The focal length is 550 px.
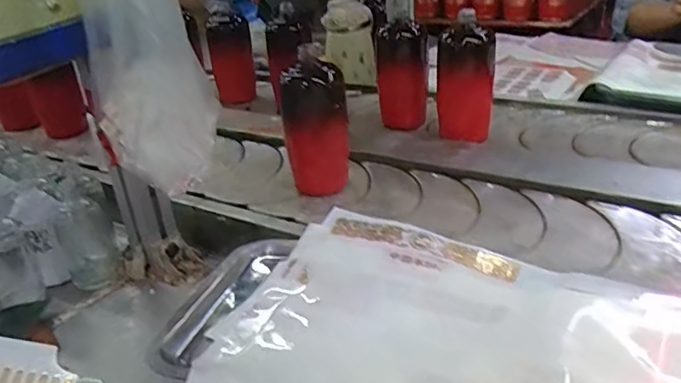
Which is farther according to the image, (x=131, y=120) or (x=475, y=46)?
(x=475, y=46)

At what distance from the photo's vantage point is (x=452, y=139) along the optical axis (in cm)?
83.3

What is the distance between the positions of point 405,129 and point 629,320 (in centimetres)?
51.8

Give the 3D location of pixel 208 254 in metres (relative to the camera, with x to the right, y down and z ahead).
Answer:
(-0.174, 0.083, 0.722)

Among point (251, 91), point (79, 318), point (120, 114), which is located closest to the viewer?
point (120, 114)

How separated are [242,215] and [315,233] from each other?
0.463 ft

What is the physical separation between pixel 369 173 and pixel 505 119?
27.7 centimetres

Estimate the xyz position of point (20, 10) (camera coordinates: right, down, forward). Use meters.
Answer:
(-0.276, -0.157, 0.475)

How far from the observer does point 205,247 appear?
0.722m

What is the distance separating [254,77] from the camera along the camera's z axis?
1.082 meters

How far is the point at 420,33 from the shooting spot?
835mm

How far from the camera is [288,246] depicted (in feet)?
1.818

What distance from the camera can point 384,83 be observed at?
881 mm

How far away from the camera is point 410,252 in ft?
1.725

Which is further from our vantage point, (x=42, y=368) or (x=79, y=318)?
(x=79, y=318)

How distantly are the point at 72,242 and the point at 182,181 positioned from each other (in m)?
0.203

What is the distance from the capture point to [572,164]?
2.398 feet

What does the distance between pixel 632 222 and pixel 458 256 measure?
9.05 inches

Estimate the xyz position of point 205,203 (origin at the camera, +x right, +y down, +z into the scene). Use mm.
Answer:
(-169, 15, 689)

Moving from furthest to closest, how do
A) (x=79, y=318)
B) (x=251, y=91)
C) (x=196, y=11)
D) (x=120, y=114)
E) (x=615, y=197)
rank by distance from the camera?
(x=196, y=11) → (x=251, y=91) → (x=615, y=197) → (x=79, y=318) → (x=120, y=114)

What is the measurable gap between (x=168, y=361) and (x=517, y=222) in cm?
40.4

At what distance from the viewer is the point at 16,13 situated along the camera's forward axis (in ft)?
1.529

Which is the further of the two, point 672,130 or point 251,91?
point 251,91
